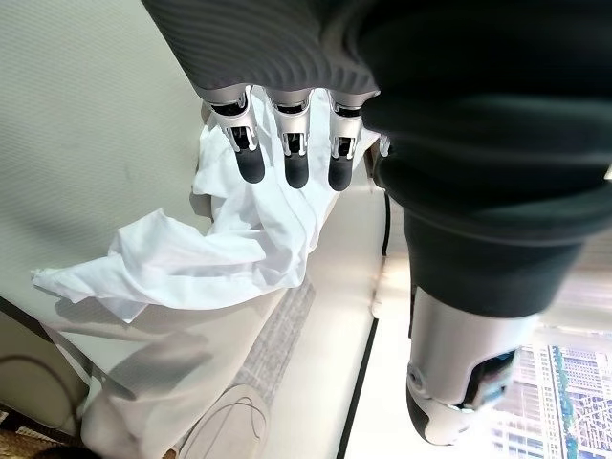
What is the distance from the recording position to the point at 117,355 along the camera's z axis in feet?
1.087

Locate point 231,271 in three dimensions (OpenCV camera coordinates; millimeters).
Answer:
(-85, 26, 314)

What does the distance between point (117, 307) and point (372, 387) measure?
2088 millimetres

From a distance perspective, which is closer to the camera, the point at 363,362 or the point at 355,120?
the point at 355,120

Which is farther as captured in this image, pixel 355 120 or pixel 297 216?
pixel 297 216

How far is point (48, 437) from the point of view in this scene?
0.384m

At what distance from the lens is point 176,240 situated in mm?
253

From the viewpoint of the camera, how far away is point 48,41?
0.640ft

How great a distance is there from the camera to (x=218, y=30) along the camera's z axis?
0.204 feet

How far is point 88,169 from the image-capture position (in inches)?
9.16

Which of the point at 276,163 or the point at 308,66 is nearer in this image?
the point at 308,66

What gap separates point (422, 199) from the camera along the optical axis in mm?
54

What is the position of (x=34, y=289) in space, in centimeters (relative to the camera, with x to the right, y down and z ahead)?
(-25.2, 3.9, 27.0)

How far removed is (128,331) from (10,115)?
21.7 centimetres

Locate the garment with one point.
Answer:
[230, 249]

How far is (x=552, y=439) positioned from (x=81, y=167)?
225.5 centimetres

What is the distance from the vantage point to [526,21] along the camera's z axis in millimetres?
36

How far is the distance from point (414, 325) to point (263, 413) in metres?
1.245
